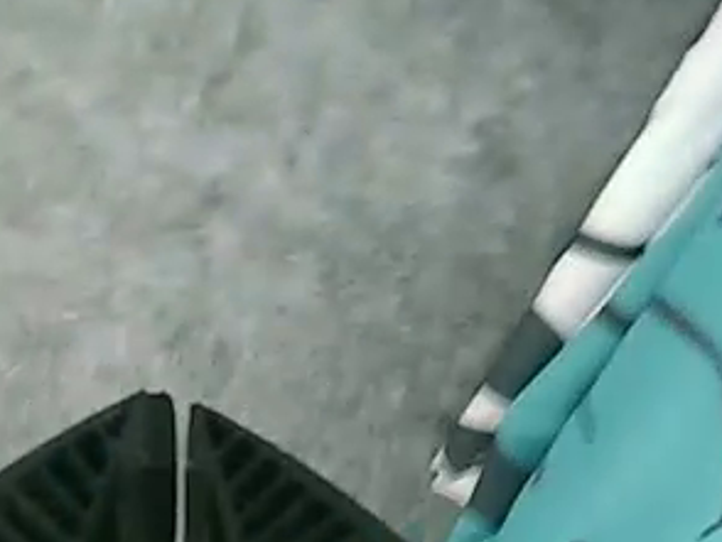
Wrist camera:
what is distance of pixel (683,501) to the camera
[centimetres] Pixel (683,501) sits about 21.2cm away.
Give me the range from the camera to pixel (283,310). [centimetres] Estimated at 22.9cm.
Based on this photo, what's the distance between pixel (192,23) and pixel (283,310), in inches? It comes to 2.4in.
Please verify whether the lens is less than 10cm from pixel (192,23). No.
